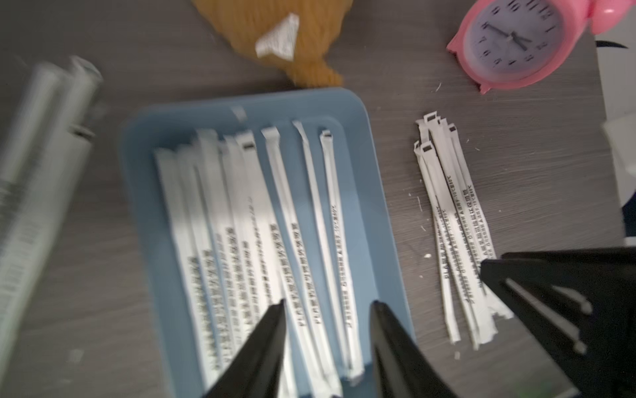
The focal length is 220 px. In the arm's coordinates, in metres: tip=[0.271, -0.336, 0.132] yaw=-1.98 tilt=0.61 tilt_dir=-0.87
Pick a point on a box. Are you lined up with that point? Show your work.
Box: at (143, 206)
Going straight down, the gripper lands at: (286, 262)
Error right in the image ~ -0.104 m
Error up in the image ~ 0.046 m
Image right, in the arm's axes = (cos(yaw), sin(yaw)) = (cos(-1.98), sin(-1.98)) = (-0.398, -0.917)
Image up, in the arm's axes = (-sin(yaw), cos(yaw)) = (0.917, -0.398)
Move = error right * image right + error up * image up = -0.104 * (-0.398, -0.917) + 0.046 * (0.917, -0.398) = (0.084, 0.077) m
Goal = tip + move = (0.271, -0.336) + (0.084, 0.077) = (0.355, -0.259) m
Length of the move = sqrt(0.084**2 + 0.077**2) = 0.114 m
Lined up (within 0.02 m)? 0.114 >= 0.02, so no
